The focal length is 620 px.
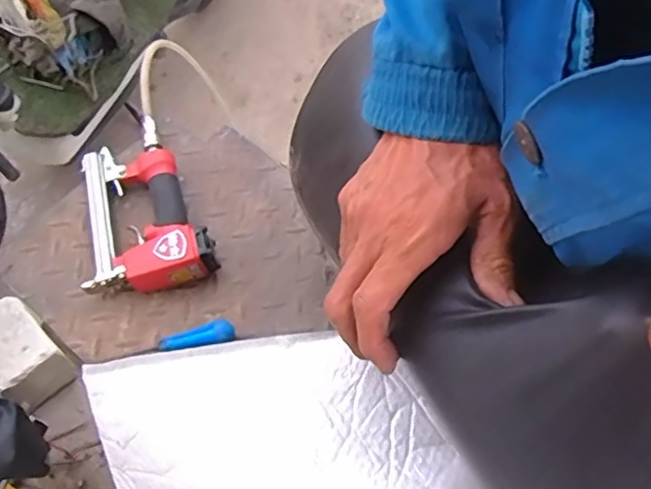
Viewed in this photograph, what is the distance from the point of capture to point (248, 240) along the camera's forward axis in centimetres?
73.3

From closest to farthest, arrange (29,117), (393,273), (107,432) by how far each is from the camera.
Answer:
1. (393,273)
2. (107,432)
3. (29,117)

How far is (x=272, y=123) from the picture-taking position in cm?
193.3

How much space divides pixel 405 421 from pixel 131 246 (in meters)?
0.360

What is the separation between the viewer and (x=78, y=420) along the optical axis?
1391mm

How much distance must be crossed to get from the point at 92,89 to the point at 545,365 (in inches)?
61.77

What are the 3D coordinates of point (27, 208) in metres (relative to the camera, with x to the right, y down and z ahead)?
(-0.846, -0.103, 1.807)

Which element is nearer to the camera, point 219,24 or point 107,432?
point 107,432

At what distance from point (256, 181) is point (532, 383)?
53.6cm

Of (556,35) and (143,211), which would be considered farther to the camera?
(143,211)

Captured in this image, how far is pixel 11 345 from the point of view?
54.20 inches

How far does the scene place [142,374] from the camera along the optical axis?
25.29 inches

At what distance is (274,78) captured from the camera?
2.033 metres

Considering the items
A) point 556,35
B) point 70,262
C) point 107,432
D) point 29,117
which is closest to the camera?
point 556,35

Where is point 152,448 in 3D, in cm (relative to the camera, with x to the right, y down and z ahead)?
(-17.1, 20.1, 62.2)

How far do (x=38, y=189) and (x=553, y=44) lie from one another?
1.856m

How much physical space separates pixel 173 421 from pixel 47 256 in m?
0.262

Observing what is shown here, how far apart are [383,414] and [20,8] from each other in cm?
144.7

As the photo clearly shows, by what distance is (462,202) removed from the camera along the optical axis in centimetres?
32.2

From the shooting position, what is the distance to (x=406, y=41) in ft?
1.122

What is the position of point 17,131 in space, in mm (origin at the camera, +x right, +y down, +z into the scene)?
(-745, -274, 1540)

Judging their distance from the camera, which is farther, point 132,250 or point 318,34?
point 318,34

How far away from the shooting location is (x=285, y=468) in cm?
58.6
